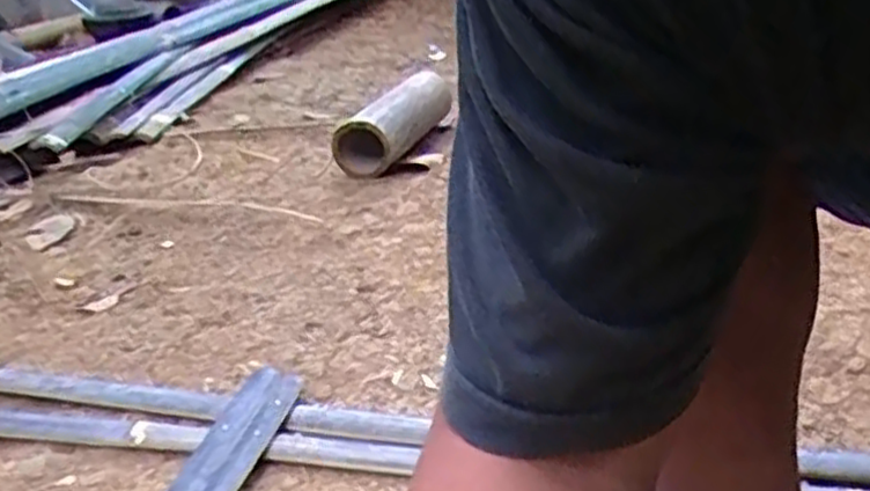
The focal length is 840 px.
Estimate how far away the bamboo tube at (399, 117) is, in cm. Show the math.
Edges: (338, 166), (447, 82)
Real span ≈ 22.1 cm
Span in the image = sqrt((447 - 338)^2 + (166 - 82)^2) = 138 px
Depth = focal length * real span / span in the image = 840 * 22.1 / 138 = 134.5 cm
